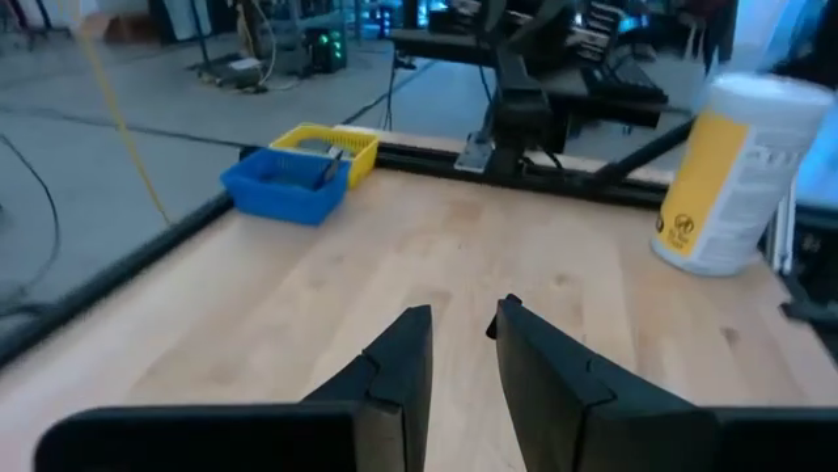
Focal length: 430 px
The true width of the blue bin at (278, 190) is 164 millimetres.
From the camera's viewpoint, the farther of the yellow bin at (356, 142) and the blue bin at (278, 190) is the yellow bin.
